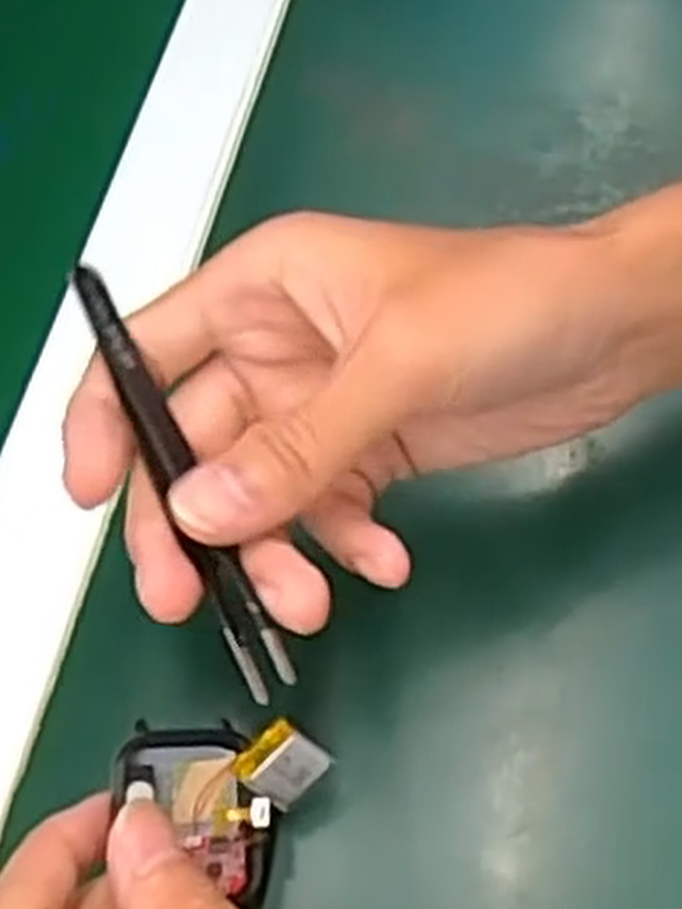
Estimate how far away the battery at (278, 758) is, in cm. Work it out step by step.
Edges: (252, 793), (308, 737)
Actual size across the line of sight ≈ 2.0 cm
Size in pixels = √((308 - 252)² + (793 - 737)²) = 79 px
Focal length ≈ 1190 px
Distance = focal length × actual size / size in pixels = 1190 × 2.0 / 79 = 30.1 cm
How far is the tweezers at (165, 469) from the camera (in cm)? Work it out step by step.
Edges: (74, 268), (275, 683)
Actual size across the line of sight ≈ 10.8 cm
Size in pixels = √((275 - 74)² + (683 - 268)²) = 461 px
Distance = focal length × actual size / size in pixels = 1190 × 10.8 / 461 = 27.9 cm
